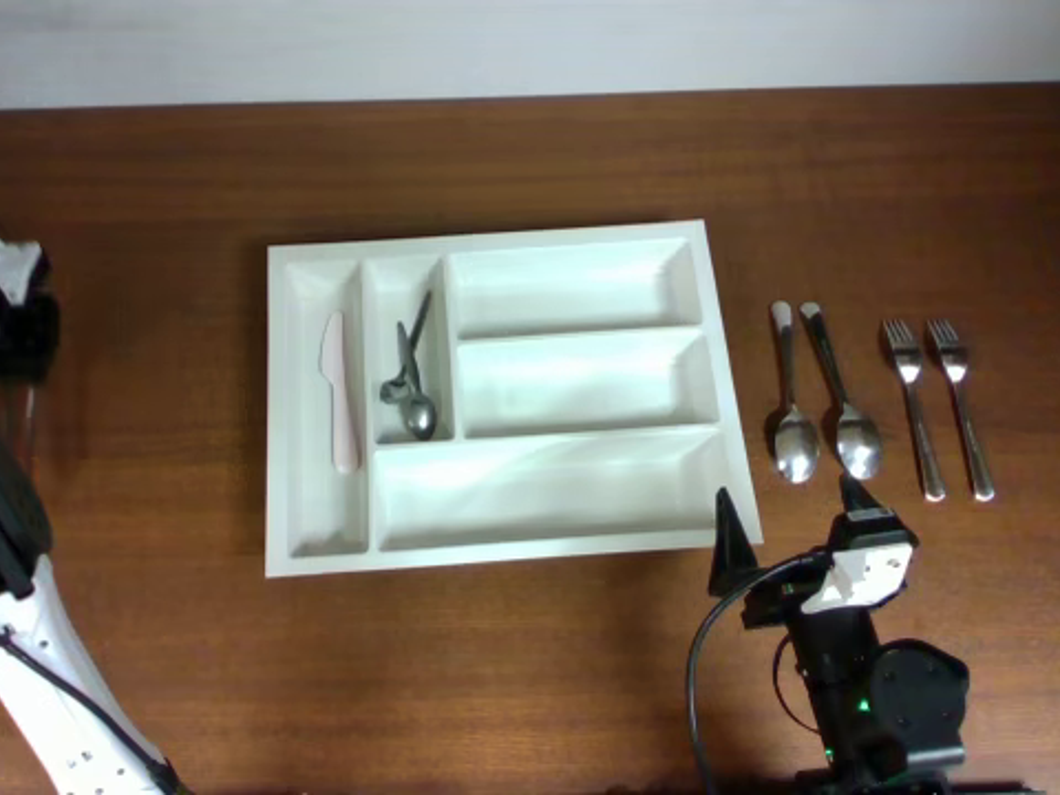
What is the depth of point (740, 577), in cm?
70.0
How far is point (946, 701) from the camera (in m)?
0.60
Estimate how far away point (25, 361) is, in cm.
83.9
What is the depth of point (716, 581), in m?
0.75
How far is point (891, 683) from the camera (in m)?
0.60
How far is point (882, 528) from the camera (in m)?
0.73
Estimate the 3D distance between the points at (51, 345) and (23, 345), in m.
0.03
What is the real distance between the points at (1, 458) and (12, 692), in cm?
14.7
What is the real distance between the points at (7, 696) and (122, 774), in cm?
9.3
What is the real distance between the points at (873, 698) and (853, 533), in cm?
19.7
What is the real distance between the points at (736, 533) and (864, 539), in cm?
11.7
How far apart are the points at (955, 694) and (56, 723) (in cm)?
54.6
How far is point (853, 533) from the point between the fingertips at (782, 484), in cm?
6.5
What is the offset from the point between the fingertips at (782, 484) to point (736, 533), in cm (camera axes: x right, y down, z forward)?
-4.8, 3.1, -4.5
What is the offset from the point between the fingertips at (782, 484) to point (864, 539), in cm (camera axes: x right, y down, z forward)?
6.1, 4.2, -0.4
